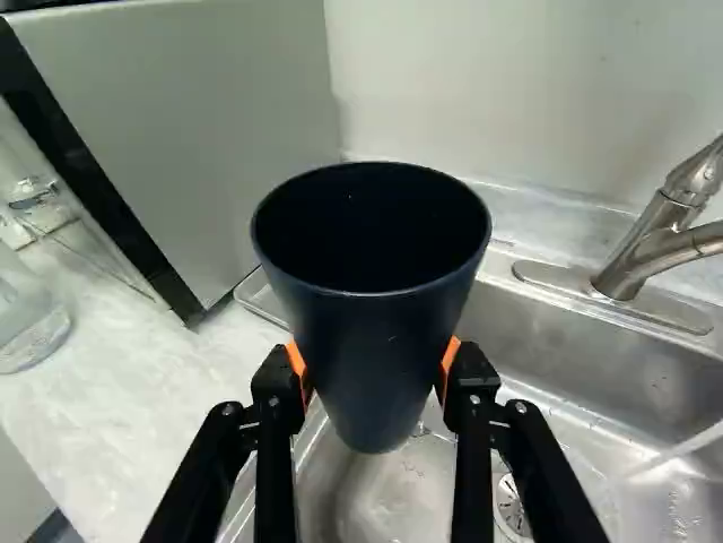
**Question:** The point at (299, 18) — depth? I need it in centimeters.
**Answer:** The point at (299, 18) sits about 33.3 cm away.

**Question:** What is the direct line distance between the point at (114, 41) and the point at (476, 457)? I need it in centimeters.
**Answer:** roughly 35.5 cm

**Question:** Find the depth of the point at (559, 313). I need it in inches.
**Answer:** Estimated at 15.6 in.

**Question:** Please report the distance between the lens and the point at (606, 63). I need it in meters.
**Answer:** 0.321 m, roughly.

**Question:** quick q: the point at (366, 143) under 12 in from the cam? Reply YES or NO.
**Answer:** NO

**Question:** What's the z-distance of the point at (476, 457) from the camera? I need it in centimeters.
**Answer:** The depth is 9.8 cm.

